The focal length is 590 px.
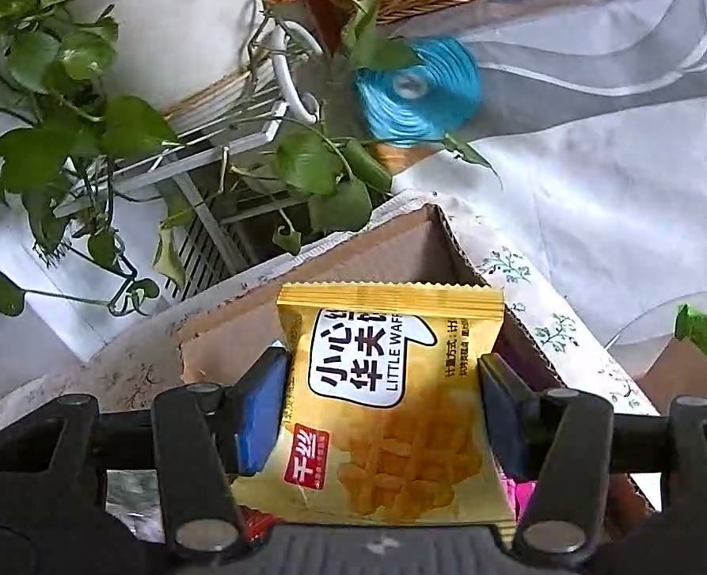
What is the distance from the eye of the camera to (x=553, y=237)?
1.825 ft

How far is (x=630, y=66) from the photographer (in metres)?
0.423

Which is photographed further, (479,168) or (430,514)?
(479,168)

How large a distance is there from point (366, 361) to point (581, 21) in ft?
1.278

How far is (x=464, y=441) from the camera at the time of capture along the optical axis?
127 mm

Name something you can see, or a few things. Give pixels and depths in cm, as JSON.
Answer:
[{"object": "yellow waffle snack packet", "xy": [392, 408], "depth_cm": 13.2}]

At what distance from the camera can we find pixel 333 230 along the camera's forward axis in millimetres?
487

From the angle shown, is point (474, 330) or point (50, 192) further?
point (50, 192)

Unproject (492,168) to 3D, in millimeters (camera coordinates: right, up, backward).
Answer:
(125, 106, -510)

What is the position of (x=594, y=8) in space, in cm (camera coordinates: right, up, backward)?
(18.9, 21.6, -39.6)

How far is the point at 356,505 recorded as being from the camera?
122 mm

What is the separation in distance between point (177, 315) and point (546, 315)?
1.150ft

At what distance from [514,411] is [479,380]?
0.099ft

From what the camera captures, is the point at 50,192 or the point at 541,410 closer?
the point at 541,410

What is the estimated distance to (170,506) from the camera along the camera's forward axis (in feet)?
0.215

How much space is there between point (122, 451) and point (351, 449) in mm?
55

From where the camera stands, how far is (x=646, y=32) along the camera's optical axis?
39.8 centimetres

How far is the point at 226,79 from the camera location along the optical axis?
449 mm
